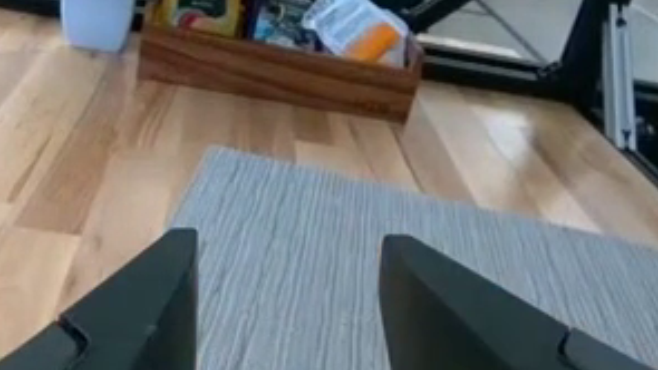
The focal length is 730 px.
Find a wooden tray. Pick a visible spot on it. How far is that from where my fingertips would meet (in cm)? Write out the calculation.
Where the fingertips would meet: at (305, 269), depth ≈ 11.0 cm
Wooden tray: at (279, 74), depth ≈ 62.5 cm
Ahead = object depth - fingertip depth = 62.5 - 11.0 = 51.5 cm
Right of the fingertips ≈ 2.5 cm
Down from the fingertips ≈ -7.9 cm
Straight-line distance = √(ahead² + right² + down²) = √(51.5² + 2.5² + (-7.9)²) = 52.2 cm
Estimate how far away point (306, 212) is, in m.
0.47
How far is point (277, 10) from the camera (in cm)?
66.2
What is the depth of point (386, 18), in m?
0.65
